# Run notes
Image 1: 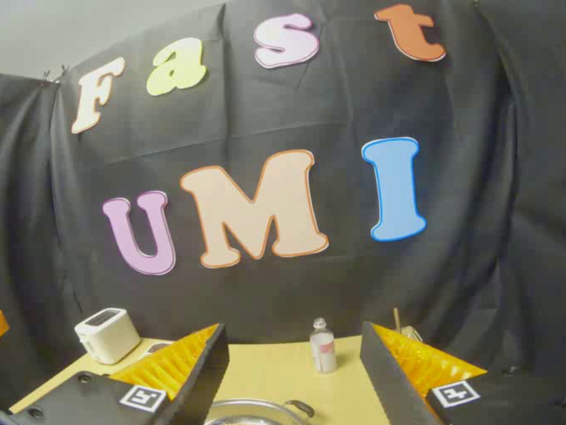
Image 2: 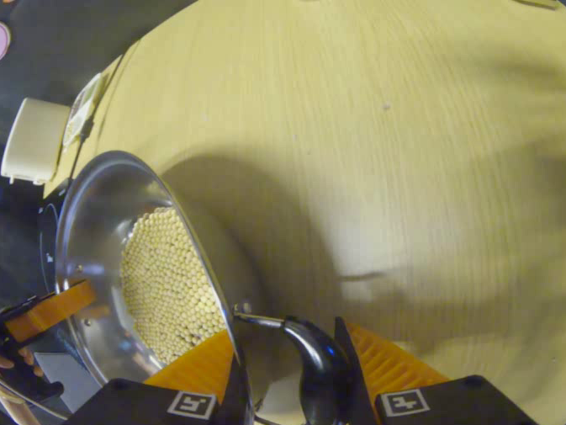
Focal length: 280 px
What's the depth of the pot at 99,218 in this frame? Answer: 23.2 cm
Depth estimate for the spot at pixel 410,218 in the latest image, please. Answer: 14.2 cm
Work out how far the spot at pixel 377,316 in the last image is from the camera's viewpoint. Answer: 14.5 cm
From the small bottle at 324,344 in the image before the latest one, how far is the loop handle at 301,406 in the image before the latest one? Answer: 19.3 cm
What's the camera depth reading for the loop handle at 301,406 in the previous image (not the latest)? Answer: 44.9 cm
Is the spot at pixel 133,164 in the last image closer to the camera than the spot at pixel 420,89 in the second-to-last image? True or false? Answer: true
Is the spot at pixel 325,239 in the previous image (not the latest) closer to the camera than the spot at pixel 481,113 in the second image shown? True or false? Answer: false
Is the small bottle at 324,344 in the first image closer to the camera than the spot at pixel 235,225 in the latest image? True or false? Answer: false
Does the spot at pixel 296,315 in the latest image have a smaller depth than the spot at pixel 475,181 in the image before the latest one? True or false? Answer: true
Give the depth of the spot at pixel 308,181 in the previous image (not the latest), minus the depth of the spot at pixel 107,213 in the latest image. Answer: 50.9 cm
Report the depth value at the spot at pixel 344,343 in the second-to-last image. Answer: 73.9 cm
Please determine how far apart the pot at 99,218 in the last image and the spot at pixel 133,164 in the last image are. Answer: 12.3 cm
